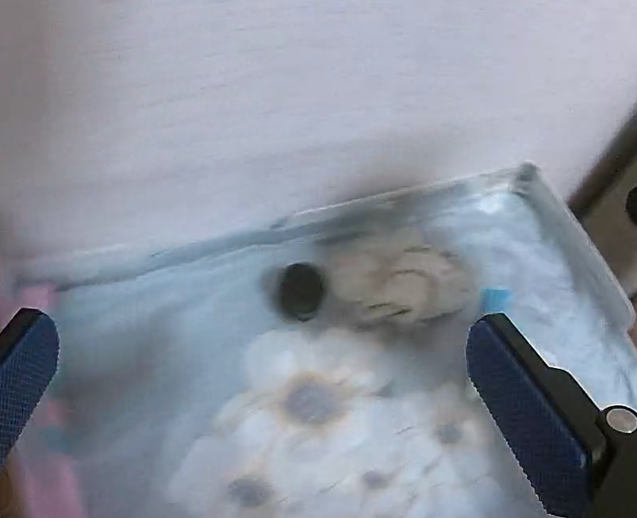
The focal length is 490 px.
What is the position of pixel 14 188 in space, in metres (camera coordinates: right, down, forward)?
(-0.182, -0.039, 0.251)

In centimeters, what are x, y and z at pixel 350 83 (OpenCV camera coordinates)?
(2.2, -11.4, 30.4)

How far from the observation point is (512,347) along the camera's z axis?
9.3cm

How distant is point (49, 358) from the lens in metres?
0.097

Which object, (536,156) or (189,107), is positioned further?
(536,156)

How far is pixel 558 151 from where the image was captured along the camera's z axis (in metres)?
0.499

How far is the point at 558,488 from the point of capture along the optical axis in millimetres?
71

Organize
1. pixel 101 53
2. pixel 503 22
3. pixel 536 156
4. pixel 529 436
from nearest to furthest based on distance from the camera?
pixel 529 436 → pixel 101 53 → pixel 503 22 → pixel 536 156

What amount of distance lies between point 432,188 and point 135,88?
284 mm

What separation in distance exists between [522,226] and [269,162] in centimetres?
25.2

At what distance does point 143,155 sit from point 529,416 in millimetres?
261

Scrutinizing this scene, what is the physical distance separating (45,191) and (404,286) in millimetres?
255

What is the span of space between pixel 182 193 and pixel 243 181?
0.146 feet

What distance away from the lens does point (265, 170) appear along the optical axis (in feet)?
1.106

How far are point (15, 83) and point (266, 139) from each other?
165mm

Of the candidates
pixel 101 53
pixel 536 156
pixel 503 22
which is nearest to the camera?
pixel 101 53

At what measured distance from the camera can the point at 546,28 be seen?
33.7 centimetres

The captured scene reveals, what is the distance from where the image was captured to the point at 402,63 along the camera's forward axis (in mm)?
307

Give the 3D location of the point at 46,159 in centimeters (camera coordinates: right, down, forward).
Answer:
(-15.7, -5.5, 24.6)

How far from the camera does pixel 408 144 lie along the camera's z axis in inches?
15.09

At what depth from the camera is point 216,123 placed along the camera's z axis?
284mm

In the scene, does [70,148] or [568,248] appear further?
[568,248]

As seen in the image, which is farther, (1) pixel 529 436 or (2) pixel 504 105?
(2) pixel 504 105
